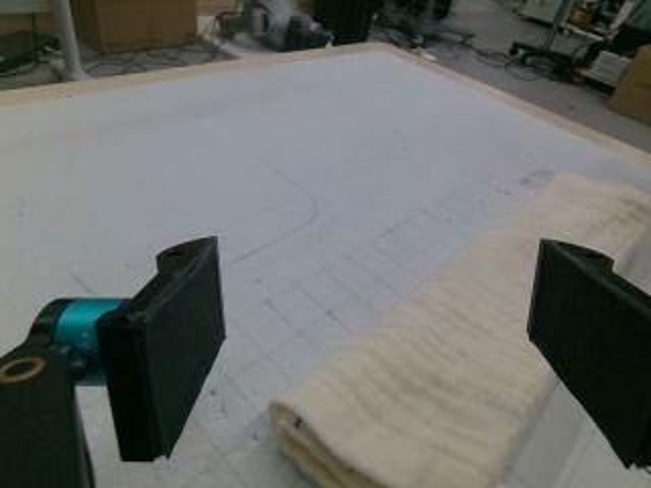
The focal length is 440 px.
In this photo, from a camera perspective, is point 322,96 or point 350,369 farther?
point 322,96

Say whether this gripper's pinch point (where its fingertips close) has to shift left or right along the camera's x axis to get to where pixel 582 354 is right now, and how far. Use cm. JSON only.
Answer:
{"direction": "right", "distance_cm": 3.7}

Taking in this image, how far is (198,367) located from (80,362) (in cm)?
2.1

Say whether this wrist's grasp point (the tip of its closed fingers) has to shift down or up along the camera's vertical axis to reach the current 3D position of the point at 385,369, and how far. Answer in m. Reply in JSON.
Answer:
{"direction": "down", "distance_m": 0.041}

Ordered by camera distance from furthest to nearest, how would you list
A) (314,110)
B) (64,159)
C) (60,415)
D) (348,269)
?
(314,110), (64,159), (348,269), (60,415)

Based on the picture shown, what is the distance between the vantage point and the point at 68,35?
164.5 cm

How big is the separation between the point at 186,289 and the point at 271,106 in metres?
0.34

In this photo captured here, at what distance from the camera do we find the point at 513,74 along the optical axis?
2945 mm

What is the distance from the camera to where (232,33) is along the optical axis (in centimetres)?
247.6

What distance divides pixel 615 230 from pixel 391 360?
0.636 feet

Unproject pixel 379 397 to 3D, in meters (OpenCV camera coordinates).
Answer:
(0.020, 0.056, 0.161)

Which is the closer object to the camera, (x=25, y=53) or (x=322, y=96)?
(x=322, y=96)

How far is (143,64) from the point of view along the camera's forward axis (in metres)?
2.12

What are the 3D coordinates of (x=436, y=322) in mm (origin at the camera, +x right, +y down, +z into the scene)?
(48, 34, 192)

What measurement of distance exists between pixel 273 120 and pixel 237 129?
0.04 m

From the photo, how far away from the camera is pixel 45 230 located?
23.2 cm

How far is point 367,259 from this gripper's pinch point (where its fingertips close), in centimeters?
14.1

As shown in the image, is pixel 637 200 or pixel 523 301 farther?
pixel 637 200

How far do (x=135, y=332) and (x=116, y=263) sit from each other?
17.4 cm

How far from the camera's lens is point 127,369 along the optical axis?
0.218 ft

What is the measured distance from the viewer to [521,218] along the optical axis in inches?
10.47

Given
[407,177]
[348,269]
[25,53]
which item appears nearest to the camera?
[348,269]

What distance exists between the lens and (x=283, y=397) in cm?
15.3

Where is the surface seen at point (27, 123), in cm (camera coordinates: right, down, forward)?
(-20.9, -8.5, 31.1)

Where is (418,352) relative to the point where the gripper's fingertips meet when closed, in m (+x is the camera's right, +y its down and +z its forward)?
(0.025, 0.036, 0.064)

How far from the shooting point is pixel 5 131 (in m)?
0.30

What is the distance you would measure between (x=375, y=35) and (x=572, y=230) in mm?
3123
